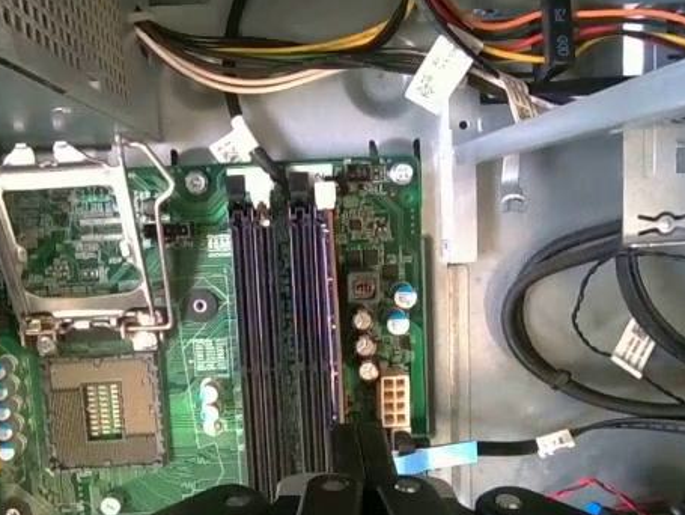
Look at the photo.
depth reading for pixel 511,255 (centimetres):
23
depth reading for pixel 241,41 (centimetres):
20
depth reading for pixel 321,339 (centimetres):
21
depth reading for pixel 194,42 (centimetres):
20
